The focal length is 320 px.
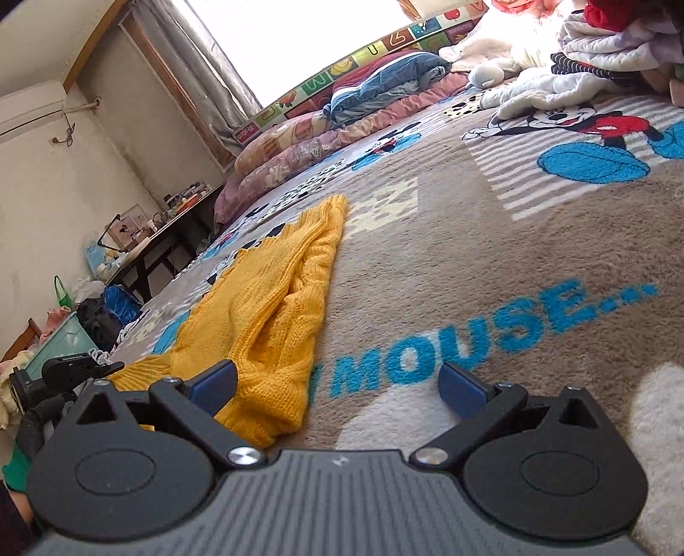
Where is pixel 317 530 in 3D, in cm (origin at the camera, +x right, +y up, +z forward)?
(-0.3, -3.5, 3.6)

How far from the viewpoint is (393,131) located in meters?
0.921

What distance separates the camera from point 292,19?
4.344 feet

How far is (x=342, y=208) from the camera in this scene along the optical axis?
1.420ft

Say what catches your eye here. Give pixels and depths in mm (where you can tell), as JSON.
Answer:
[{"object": "window", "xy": [298, 38]}, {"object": "yellow sweater", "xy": [273, 309], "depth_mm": 244}]

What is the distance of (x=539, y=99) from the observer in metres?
0.334

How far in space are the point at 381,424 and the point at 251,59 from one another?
2031 millimetres

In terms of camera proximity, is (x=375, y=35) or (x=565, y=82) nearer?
(x=565, y=82)

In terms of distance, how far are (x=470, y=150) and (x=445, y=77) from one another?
934mm

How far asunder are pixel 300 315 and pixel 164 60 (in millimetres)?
2250

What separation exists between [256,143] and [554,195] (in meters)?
1.559

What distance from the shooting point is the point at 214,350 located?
0.954ft

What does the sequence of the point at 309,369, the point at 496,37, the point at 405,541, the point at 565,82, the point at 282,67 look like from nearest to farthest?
the point at 405,541
the point at 309,369
the point at 565,82
the point at 496,37
the point at 282,67

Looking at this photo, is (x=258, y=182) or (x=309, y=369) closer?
(x=309, y=369)

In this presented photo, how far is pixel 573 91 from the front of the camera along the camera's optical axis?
0.938 ft

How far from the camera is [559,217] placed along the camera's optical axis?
6.73 inches

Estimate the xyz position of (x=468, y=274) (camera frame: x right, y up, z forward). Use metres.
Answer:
(0.082, 0.009, 0.190)

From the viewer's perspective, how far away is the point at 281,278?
27.0cm
